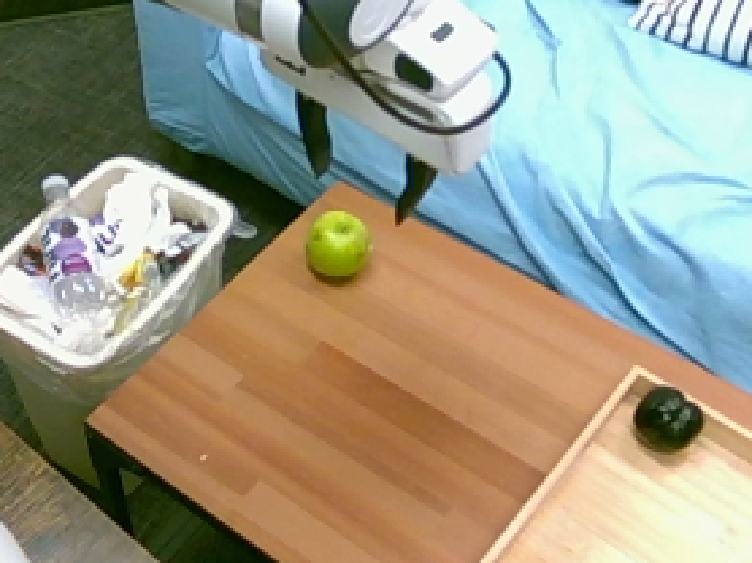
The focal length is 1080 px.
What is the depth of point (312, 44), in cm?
64.7
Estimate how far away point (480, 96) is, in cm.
76.1
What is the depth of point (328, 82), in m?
0.84
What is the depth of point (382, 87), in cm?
80.3
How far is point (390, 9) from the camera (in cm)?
67.0
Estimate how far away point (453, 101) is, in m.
0.75
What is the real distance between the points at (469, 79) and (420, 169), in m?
0.10
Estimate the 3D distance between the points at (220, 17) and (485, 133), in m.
0.23
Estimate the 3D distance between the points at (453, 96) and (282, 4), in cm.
17.0
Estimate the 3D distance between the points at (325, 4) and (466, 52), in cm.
15.2
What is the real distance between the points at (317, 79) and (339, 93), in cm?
2.2
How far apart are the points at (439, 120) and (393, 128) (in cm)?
5.1
